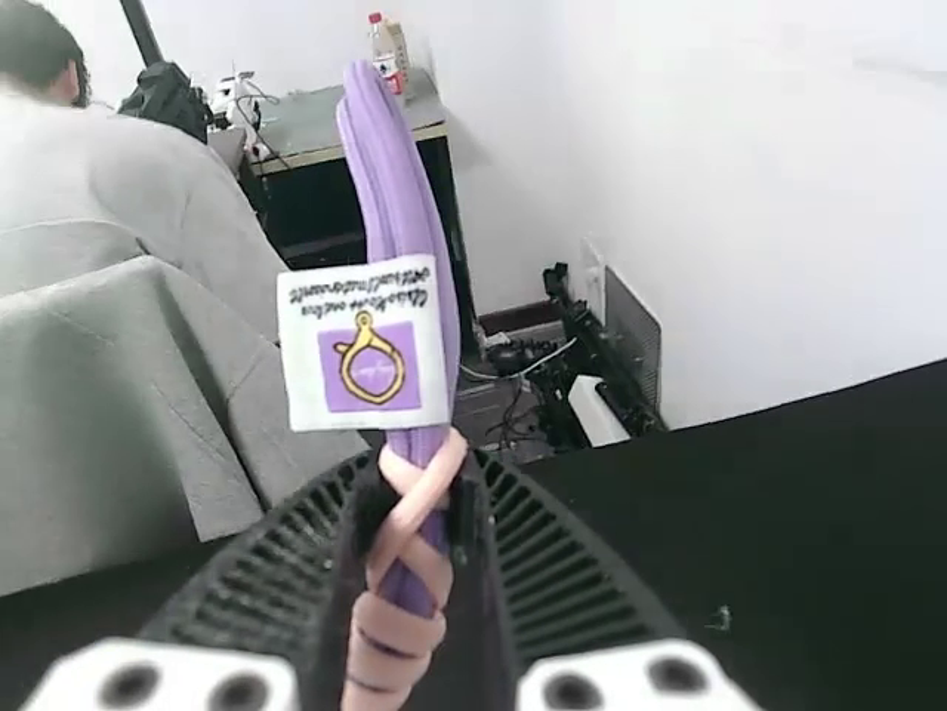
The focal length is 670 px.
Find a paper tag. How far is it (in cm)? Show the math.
Position in the image: (366, 351)
Edge pixels: (354, 265), (369, 427)
Apparent size = √((369 - 354)² + (427 - 265)²) = 163 px
Physical size ≈ 3.1 cm
Depth = focal length × physical size / apparent size = 670 × 3.1 / 163 = 12.7 cm
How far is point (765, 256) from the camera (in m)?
0.787
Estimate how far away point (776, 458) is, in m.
0.517
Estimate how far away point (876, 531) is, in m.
0.453
